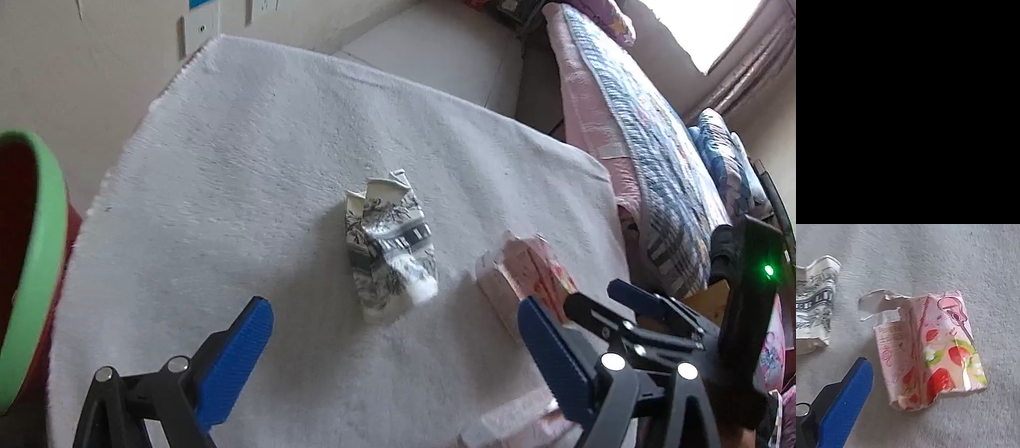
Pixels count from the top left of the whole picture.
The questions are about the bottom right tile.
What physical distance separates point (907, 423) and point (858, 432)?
4.3 centimetres

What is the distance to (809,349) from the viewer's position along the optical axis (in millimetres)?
221

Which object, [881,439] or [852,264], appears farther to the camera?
[852,264]

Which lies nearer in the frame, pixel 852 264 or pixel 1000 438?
pixel 1000 438

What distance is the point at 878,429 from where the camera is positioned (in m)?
0.176

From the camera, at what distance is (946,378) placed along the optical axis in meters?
0.130

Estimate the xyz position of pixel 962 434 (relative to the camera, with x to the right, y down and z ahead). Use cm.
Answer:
(3.4, 6.8, 15.2)

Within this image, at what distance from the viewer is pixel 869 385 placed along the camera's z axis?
119 millimetres

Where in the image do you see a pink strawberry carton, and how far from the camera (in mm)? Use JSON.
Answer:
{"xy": [931, 348], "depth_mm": 140}

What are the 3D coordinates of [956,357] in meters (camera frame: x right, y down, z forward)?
(0.027, 0.012, 0.136)

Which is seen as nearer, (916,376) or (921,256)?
(916,376)

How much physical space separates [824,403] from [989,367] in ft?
0.377

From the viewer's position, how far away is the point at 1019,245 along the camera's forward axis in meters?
0.182

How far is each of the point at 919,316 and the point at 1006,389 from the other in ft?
0.250

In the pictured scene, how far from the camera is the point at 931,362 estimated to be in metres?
0.136

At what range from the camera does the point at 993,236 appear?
19.5cm

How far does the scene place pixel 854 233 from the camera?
0.871 ft

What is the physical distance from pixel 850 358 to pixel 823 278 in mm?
77
